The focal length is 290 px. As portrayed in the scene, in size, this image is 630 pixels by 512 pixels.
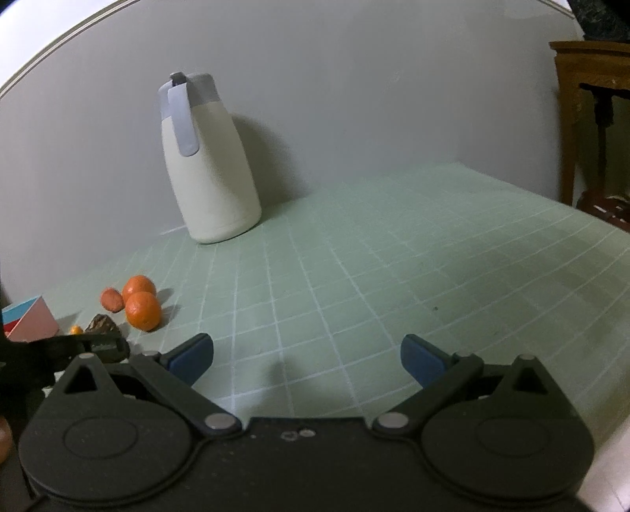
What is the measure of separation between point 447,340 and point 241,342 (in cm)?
15.1

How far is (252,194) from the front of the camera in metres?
0.442

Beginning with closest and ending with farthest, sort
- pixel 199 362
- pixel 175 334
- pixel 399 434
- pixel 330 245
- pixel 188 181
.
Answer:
pixel 399 434 → pixel 199 362 → pixel 175 334 → pixel 330 245 → pixel 188 181

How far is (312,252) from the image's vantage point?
0.332 m

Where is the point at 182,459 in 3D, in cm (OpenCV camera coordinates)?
(-2.3, 3.5, 4.2)

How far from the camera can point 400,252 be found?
0.929ft

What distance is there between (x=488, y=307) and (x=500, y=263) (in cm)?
6.5

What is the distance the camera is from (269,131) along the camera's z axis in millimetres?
495

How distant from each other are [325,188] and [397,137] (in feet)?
0.601

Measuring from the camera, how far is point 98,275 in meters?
0.460

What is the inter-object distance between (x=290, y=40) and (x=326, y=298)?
481mm

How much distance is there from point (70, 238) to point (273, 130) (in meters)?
0.513

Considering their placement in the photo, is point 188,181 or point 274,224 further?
point 274,224

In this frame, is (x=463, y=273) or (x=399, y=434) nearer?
(x=399, y=434)

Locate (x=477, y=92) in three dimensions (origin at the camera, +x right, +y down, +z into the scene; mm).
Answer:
(391, -404, 501)

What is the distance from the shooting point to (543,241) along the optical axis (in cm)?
23.0

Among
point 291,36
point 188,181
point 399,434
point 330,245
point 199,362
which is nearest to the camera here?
point 399,434

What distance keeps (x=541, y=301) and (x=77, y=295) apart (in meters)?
0.629

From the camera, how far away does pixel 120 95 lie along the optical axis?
0.410 metres

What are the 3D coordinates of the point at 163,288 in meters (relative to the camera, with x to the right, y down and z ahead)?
(-0.185, 0.026, 0.344)

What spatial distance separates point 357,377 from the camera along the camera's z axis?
0.165 metres

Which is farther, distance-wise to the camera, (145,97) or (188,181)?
(145,97)

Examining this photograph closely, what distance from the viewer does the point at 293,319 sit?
9.14 inches
